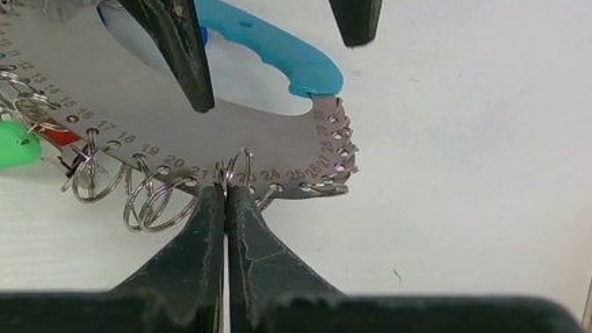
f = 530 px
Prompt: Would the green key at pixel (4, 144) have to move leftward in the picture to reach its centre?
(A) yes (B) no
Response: B

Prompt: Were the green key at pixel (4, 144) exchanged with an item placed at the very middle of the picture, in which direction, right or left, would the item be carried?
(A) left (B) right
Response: A

